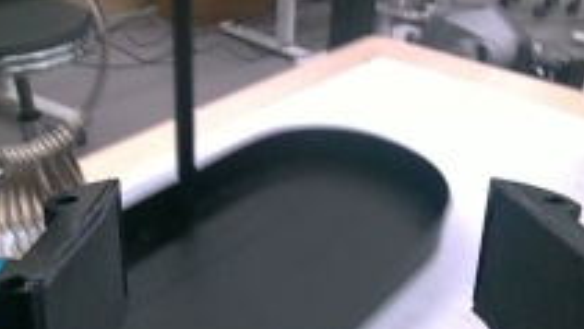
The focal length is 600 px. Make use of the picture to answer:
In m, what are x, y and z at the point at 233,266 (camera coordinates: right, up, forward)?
(-0.037, -0.064, 0.369)

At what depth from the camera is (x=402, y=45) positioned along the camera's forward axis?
77.3cm

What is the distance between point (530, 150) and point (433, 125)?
83mm

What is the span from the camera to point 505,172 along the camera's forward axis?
1.600 ft

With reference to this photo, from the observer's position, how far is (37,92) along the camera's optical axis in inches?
79.21

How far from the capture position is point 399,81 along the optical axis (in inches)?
25.03

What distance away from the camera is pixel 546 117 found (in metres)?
0.576

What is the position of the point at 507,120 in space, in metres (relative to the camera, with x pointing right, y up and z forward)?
(0.196, 0.039, 0.569)

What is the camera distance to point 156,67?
2.272 metres

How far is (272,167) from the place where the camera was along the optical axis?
0.464 meters

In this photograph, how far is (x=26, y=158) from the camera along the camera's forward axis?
0.884 feet

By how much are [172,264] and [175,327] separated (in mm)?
55

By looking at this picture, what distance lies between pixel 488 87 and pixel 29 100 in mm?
930

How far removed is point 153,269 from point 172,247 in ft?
0.076

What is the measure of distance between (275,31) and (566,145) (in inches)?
83.93

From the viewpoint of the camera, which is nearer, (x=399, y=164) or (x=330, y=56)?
(x=399, y=164)

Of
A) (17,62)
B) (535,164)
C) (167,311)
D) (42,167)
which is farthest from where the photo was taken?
(17,62)

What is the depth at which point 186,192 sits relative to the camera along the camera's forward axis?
0.393m

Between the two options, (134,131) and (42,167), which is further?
(134,131)

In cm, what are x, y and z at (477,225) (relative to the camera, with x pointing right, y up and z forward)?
(12.8, -4.3, 42.4)

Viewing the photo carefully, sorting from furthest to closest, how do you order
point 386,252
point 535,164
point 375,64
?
point 375,64
point 535,164
point 386,252

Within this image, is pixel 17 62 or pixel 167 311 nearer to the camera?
pixel 167 311

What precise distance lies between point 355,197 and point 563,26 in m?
2.767
